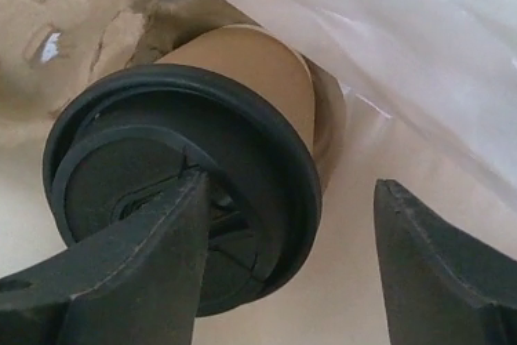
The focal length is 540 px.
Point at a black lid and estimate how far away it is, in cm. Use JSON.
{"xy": [150, 122], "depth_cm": 14.7}
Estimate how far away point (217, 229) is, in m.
0.15
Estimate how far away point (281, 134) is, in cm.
16.1
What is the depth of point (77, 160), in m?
0.15
